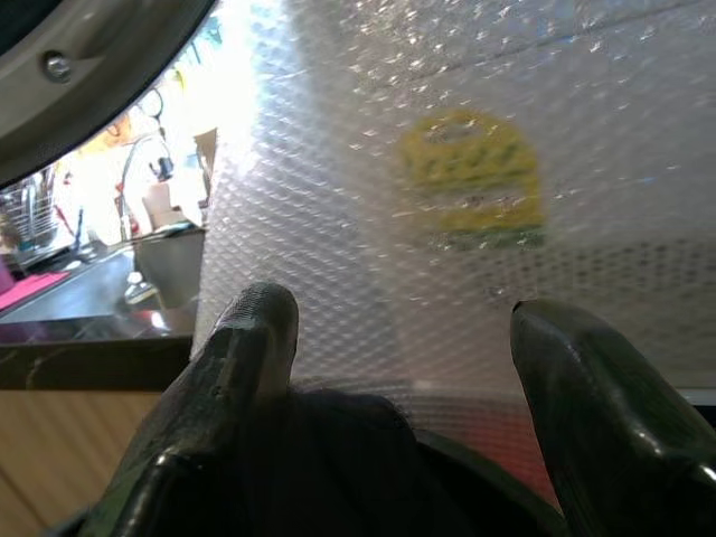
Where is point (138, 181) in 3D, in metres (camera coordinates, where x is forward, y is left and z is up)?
(0.929, 0.461, 0.179)

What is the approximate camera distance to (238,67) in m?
0.218

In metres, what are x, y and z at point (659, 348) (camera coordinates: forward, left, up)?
(0.237, -0.155, -0.042)

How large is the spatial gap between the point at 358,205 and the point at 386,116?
0.163 feet

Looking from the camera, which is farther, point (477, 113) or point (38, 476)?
point (38, 476)

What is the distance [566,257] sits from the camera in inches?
9.25

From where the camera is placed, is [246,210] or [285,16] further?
[246,210]

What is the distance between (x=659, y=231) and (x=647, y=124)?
51 mm

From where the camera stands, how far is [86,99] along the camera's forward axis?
0.519ft

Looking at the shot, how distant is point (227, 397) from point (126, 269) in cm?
100.9

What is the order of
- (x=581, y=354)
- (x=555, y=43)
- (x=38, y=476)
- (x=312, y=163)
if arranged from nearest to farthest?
(x=581, y=354) → (x=555, y=43) → (x=312, y=163) → (x=38, y=476)

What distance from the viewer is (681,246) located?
0.703 ft

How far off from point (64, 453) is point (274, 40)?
3.221 ft

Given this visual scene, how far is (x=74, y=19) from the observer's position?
144 mm

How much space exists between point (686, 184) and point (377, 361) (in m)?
0.184

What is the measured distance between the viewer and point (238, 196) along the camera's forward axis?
0.268 m

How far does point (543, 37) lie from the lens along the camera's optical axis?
7.61 inches

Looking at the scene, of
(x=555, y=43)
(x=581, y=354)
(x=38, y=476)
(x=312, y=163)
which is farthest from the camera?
(x=38, y=476)

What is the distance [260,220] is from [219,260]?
44 mm

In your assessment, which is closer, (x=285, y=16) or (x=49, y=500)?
(x=285, y=16)

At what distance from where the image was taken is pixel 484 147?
0.221 meters

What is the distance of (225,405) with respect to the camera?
0.199 feet

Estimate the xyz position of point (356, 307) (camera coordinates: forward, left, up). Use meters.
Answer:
(0.274, 0.004, -0.023)
